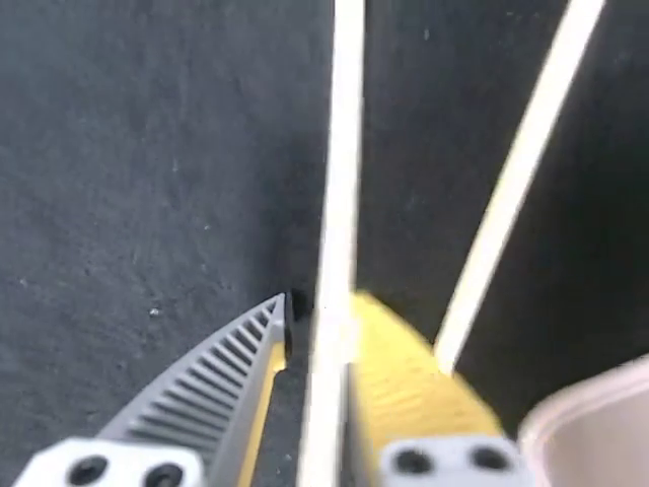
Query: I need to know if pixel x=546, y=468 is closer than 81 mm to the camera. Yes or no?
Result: no
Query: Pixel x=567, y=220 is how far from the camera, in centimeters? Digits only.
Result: 10.9
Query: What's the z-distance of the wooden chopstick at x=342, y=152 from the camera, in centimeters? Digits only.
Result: 10.5
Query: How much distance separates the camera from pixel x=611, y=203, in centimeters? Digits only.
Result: 10.6
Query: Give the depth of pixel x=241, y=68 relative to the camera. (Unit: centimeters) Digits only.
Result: 9.6
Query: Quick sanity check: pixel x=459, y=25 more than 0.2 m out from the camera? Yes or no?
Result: no
